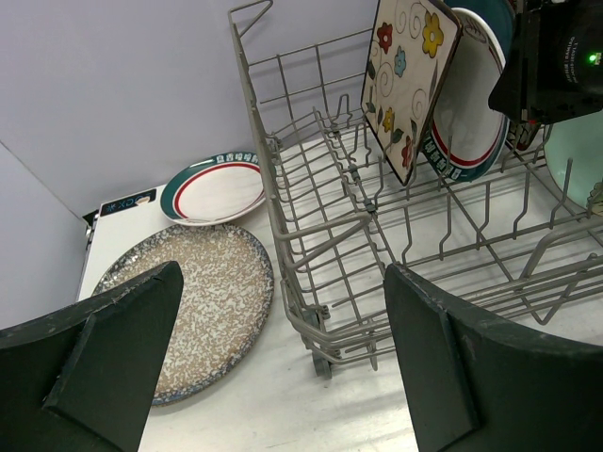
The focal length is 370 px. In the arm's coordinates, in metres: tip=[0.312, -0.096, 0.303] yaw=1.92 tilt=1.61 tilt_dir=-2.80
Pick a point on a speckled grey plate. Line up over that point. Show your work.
Speckled grey plate: pixel (224, 263)
Spot straight below the gripper: (347, 440)
Error right in the picture ≈ -0.155 m
Error up in the picture ≈ 0.232 m
Picture right, in the arm's axes = (cos(yaw), sin(yaw)) = (cos(1.92), sin(1.92)) = (-0.342, 0.940)
Picture up, in the arm's axes = (-sin(yaw), cos(yaw)) = (-0.940, -0.342)
Move = error right × picture right + error up × picture up = -0.155 × (-0.342, 0.940) + 0.232 × (-0.940, -0.342) = (-0.165, -0.225) m
Target = tip + move = (0.312, -0.096) + (-0.165, -0.225) = (0.147, -0.321) m
Distance to move = √((-0.165)² + (-0.225)²) = 0.279 m
Lined up before the move (within 0.02 m)? 0.279 ≥ 0.02, so no
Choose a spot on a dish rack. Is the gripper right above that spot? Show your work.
Dish rack: pixel (503, 240)
Spot straight below the gripper: (347, 440)
Error right in the picture ≈ 0.213 m
Error up in the picture ≈ 0.207 m
Picture right, in the arm's axes = (cos(yaw), sin(yaw)) = (cos(1.92), sin(1.92)) = (-0.342, 0.940)
Picture up, in the arm's axes = (-sin(yaw), cos(yaw)) = (-0.940, -0.342)
Move = error right × picture right + error up × picture up = 0.213 × (-0.342, 0.940) + 0.207 × (-0.940, -0.342) = (-0.267, 0.129) m
Target = tip + move = (0.312, -0.096) + (-0.267, 0.129) = (0.045, 0.033) m
Distance to move = √((-0.267)² + 0.129²) = 0.297 m
Lined up (within 0.02 m)? 0.297 ≥ 0.02, so no
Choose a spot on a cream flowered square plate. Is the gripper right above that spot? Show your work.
Cream flowered square plate: pixel (415, 32)
Spot straight below the gripper: (347, 440)
Error right in the picture ≈ 0.134 m
Error up in the picture ≈ 0.372 m
Picture right, in the arm's axes = (cos(yaw), sin(yaw)) = (cos(1.92), sin(1.92)) = (-0.342, 0.940)
Picture up, in the arm's axes = (-sin(yaw), cos(yaw)) = (-0.940, -0.342)
Move = error right × picture right + error up × picture up = 0.134 × (-0.342, 0.940) + 0.372 × (-0.940, -0.342) = (-0.396, -0.001) m
Target = tip + move = (0.312, -0.096) + (-0.396, -0.001) = (-0.084, -0.097) m
Distance to move = √((-0.396)² + (-0.001)²) = 0.396 m
Lined up (within 0.02 m)? 0.396 ≥ 0.02, so no
